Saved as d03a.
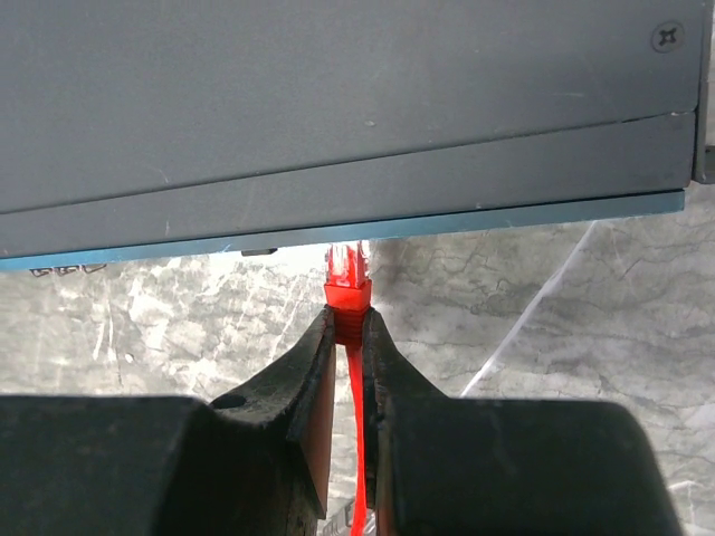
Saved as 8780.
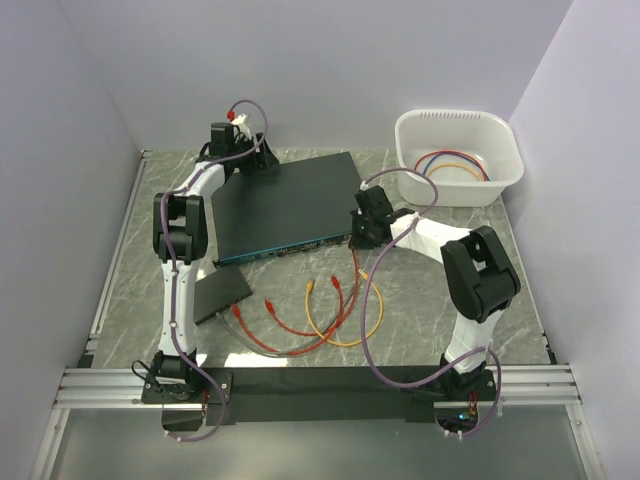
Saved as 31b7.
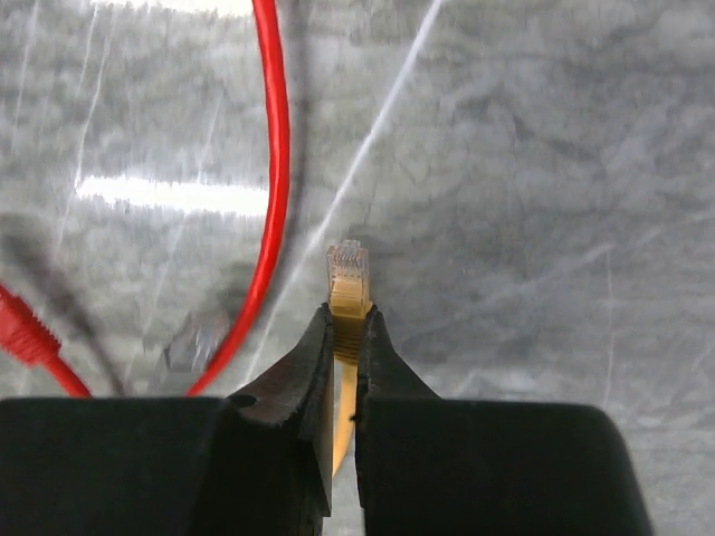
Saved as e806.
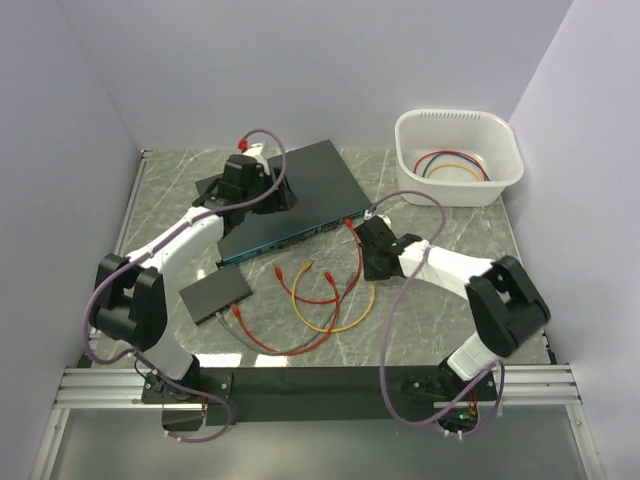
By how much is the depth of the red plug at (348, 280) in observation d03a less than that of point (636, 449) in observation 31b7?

3.9 cm

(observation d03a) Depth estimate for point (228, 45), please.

about 10.7 cm

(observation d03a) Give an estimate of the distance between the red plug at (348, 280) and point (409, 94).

about 6.0 cm

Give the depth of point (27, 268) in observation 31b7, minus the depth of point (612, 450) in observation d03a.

11.7 cm

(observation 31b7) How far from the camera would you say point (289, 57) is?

about 11.9 cm

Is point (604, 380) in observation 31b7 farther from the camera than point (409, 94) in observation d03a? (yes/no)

yes

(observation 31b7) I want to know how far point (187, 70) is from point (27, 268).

about 9.0 cm

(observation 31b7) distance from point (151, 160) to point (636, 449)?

about 21.0 cm

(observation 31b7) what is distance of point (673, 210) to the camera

about 13.5 cm

